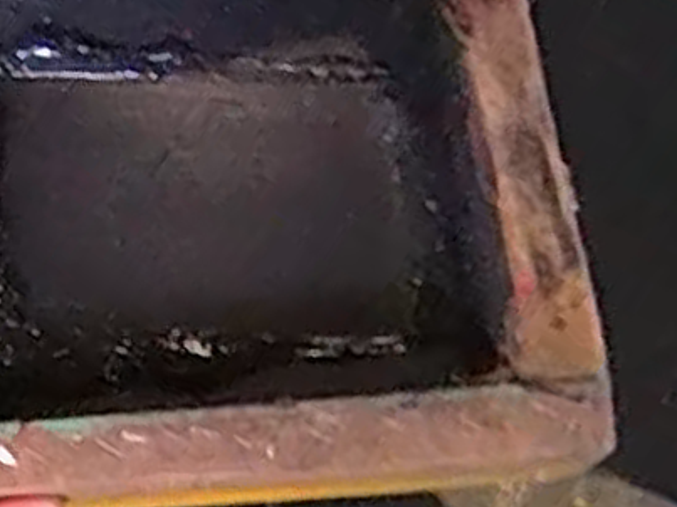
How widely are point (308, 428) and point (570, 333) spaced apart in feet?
0.27

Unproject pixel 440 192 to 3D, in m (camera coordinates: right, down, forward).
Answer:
(0.034, -0.021, 0.432)

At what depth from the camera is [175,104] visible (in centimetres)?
44.1

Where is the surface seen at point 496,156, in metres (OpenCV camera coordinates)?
(0.048, -0.030, 0.394)

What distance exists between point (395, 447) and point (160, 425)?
6.9 cm

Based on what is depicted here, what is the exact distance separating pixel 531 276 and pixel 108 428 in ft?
0.45

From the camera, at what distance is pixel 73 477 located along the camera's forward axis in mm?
337

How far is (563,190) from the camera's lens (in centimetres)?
39.3

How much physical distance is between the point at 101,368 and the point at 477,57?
0.524 ft

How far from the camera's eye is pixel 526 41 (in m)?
0.41

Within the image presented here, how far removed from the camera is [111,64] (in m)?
0.44

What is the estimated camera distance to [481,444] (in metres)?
0.36

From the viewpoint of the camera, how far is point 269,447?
0.35 m

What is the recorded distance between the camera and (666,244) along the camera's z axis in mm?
670

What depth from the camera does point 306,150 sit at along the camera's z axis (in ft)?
1.46

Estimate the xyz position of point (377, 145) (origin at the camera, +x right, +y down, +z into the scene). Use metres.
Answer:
(0.012, -0.039, 0.441)

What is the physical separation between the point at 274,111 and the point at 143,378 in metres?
0.12
